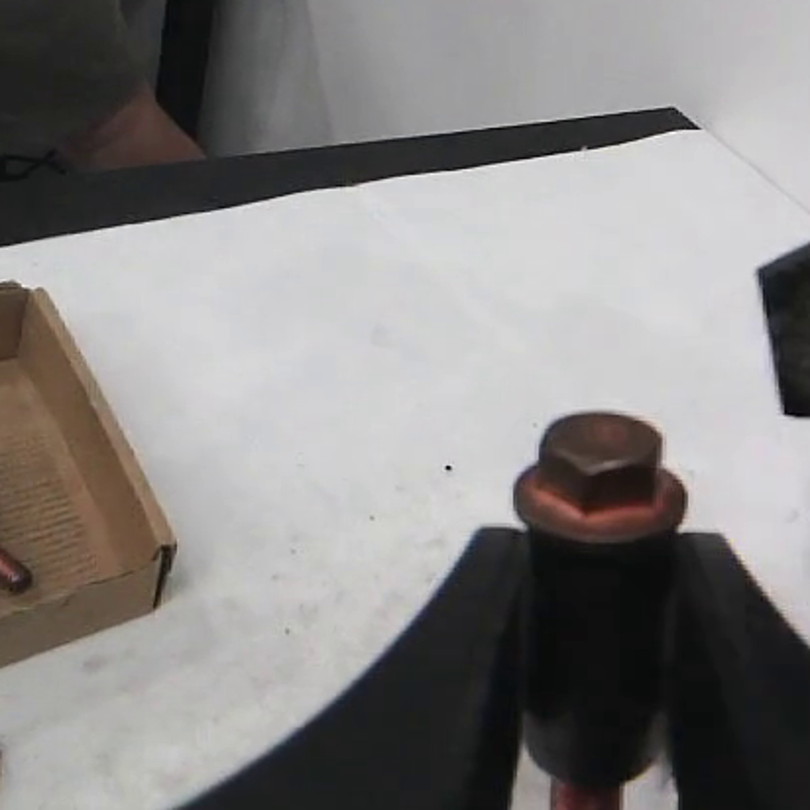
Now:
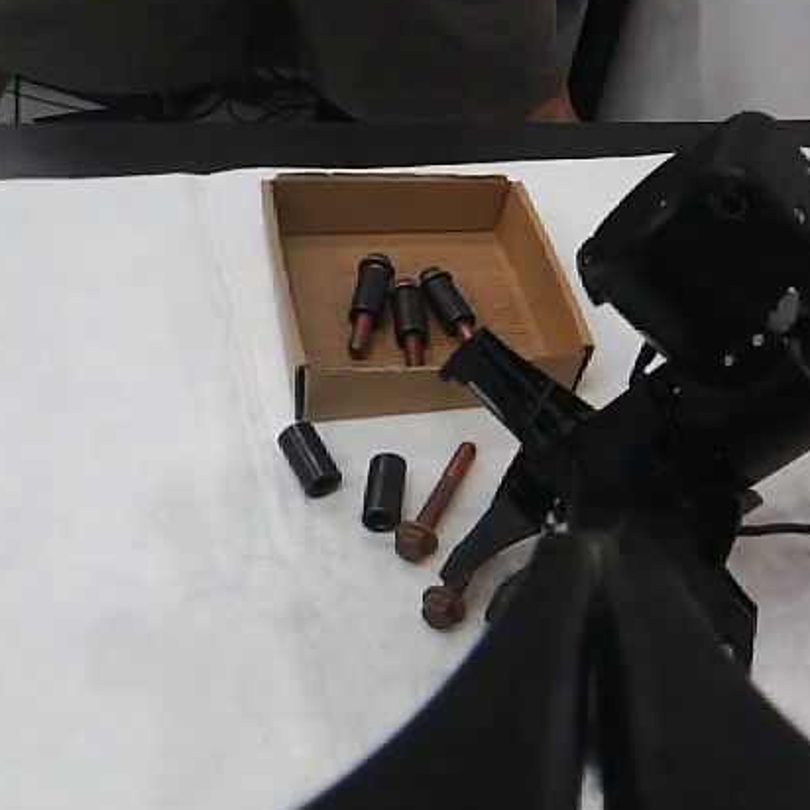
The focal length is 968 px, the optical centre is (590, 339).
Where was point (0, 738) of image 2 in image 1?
out of view
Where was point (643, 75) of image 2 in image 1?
[253, 60]
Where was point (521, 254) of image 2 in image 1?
[58, 396]
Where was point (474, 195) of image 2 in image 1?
out of view
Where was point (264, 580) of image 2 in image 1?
out of view
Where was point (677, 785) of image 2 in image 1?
on the gripper
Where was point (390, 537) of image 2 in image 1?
out of view
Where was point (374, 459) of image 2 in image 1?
out of view
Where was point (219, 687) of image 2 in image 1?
out of view
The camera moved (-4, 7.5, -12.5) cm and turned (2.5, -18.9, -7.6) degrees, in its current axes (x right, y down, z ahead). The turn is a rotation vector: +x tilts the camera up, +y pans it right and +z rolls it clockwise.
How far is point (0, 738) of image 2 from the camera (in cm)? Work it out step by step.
In image 1: out of view, so can't triangulate
Depth by eye ≈ 34.7 cm
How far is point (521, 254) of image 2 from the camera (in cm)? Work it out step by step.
In image 1: (58, 396)
Lens distortion: small
With the camera's turn undone = (58, 396) rotated by (-2.5, 18.9, 7.6) degrees = (415, 387)
Disparity in y = 387 − 254 = 133 px
Pixels from centre = 387 − 339 = 48 px
Depth = (focal length × move down − pixels from centre × move ahead) / disparity = (968 × 7.5 − 48 × (-12.5)) / 133 = (7260 − (-600)) / 133 = 7860 / 133 = 59.1 cm
